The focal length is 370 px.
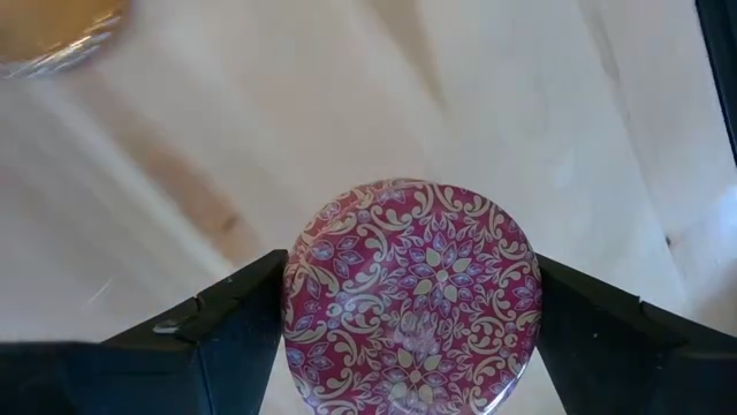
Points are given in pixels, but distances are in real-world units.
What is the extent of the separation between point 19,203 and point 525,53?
0.20 meters

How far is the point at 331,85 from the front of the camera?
142 mm

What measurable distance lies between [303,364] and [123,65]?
0.12 meters

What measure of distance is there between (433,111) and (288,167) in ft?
0.21

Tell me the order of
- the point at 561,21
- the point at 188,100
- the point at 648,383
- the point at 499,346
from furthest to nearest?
1. the point at 561,21
2. the point at 188,100
3. the point at 499,346
4. the point at 648,383

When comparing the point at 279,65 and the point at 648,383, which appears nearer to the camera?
the point at 648,383

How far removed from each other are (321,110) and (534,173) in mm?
102

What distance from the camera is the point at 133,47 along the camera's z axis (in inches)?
4.86

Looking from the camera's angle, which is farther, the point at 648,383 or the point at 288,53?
the point at 288,53

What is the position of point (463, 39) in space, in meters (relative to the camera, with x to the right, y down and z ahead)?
(0.037, -0.069, 0.151)

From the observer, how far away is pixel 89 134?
0.13 meters

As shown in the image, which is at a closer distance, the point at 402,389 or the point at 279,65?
the point at 402,389

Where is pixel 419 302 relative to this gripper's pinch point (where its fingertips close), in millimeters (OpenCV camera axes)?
(0, 1, -30)

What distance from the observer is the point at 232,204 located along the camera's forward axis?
0.14 m

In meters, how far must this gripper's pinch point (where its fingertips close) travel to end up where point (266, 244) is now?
0.07

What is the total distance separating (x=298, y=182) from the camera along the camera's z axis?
147 millimetres

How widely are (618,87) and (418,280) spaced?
160mm

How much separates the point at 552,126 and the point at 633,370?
13.1 cm

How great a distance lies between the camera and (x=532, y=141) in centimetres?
16.9

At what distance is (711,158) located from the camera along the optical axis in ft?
0.65

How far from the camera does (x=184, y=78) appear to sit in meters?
0.13

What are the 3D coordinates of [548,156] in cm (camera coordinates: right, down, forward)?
(8.3, -2.5, 17.3)

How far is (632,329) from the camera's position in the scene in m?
0.06

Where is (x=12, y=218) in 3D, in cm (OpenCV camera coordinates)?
(-12.3, 0.3, 12.6)

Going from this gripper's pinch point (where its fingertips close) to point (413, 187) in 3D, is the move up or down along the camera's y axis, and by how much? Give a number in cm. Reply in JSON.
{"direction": "up", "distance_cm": 2.4}

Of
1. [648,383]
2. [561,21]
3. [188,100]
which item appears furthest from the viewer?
[561,21]

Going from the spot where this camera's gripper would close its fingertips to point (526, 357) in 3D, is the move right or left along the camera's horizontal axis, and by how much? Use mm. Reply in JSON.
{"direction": "right", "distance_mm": 25}
